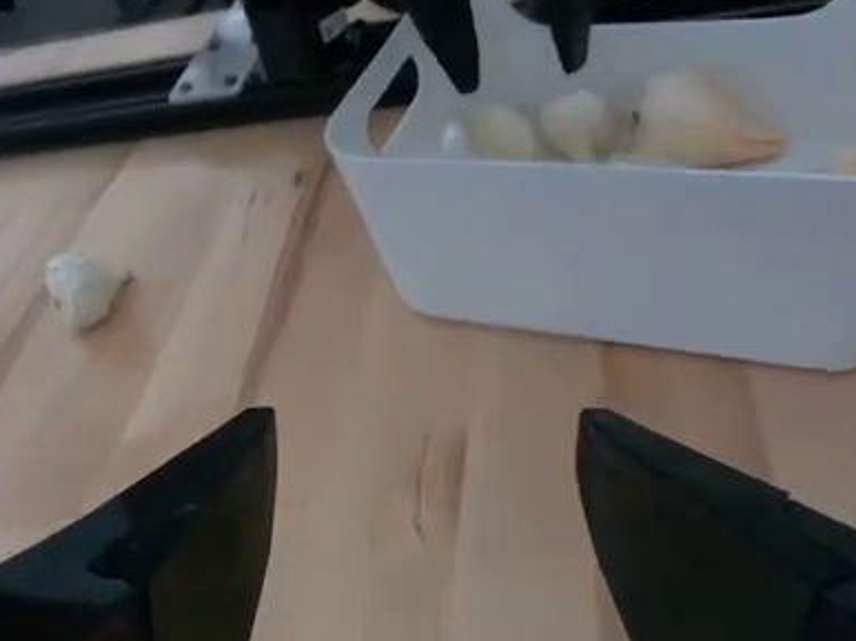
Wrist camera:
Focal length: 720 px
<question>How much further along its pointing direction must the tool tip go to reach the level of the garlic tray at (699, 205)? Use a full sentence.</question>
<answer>Measured along the approach axis, the fingertips are short of the garlic tray at (699, 205) by 4.0 inches.</answer>
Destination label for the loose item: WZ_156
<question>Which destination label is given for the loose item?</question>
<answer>The destination label is WZ_156.</answer>
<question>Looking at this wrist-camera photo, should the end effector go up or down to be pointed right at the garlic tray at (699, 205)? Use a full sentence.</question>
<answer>In my own camera frame, to point at the garlic tray at (699, 205) I have to go up.</answer>
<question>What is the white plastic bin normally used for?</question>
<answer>It is normally used for holding and storing small items.</answer>
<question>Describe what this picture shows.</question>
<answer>A white plastic bin with several pale, garlic-like bulbs inside sits on a wooden surface, with another bulb lying to its left and dark gripper fingers in the foreground.</answer>
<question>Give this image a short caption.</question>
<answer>Robot gripper near a white bin</answer>
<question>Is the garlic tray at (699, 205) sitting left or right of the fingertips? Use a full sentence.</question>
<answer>Horizontally, the garlic tray at (699, 205) is offset from the gripper to the right.</answer>
